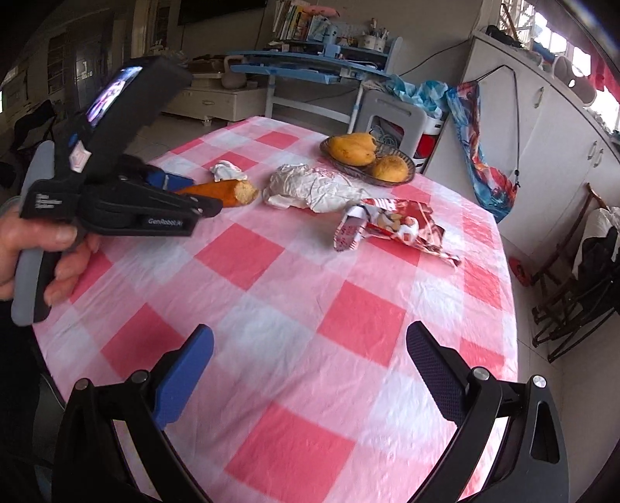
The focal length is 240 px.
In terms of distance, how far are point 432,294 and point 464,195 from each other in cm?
109.4

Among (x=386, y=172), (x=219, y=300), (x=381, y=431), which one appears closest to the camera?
(x=381, y=431)

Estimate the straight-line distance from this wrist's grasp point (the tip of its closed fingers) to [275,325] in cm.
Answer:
3.7

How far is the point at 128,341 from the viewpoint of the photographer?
0.122 meters

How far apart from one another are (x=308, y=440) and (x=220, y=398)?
5.7cm

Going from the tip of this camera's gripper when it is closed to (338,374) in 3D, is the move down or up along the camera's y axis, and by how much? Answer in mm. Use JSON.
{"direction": "down", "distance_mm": 37}

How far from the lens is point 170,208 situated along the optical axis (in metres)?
0.126

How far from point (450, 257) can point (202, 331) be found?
0.794ft

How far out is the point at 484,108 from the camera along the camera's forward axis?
0.683 meters

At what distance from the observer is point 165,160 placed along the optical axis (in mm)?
271

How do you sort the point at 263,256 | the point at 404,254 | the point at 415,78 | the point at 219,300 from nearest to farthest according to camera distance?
the point at 219,300, the point at 263,256, the point at 404,254, the point at 415,78

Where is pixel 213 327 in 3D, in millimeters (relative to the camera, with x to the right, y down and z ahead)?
(-65, 46, 146)

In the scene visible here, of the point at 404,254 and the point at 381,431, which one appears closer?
the point at 381,431

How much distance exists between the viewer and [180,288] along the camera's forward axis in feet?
0.523

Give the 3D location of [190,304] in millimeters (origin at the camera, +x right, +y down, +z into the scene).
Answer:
(-86, 32, 154)

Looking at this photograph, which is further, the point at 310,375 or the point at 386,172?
the point at 386,172

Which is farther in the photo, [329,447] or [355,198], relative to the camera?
[355,198]

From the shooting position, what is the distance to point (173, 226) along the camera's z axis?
135mm

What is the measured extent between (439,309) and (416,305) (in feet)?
0.082

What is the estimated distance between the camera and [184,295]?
157mm

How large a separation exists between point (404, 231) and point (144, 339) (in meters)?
0.202

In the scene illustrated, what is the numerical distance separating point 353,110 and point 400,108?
28.0 cm

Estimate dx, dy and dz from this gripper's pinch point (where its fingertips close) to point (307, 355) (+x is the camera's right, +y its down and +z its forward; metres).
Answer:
(-0.003, 0.025, 0.017)

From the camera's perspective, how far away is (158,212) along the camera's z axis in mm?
119

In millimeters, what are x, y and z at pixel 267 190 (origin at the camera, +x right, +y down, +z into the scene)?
(-46, -74, 244)

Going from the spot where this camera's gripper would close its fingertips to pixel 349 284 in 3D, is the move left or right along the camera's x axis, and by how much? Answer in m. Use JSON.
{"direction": "right", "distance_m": 0.031}

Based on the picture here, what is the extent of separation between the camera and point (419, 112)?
0.822 metres
